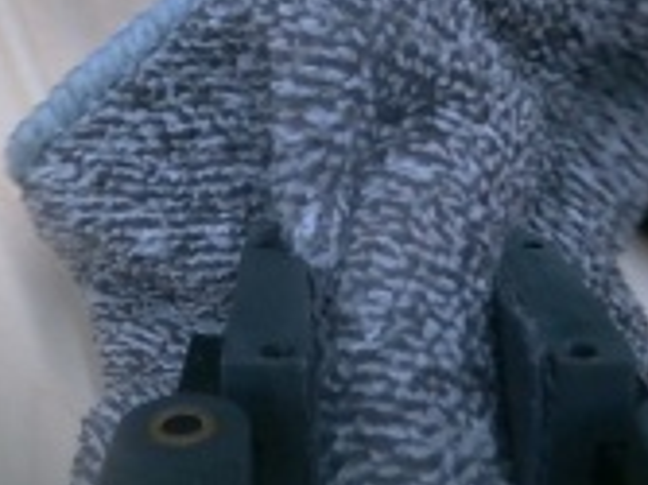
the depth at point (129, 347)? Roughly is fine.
Roughly 103mm.

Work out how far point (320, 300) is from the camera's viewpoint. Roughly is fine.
Roughly 87mm.

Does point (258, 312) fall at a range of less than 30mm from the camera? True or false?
False.

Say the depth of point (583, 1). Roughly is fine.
Roughly 91mm.

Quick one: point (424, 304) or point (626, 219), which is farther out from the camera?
Point (626, 219).

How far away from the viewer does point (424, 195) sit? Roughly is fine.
Roughly 90mm.

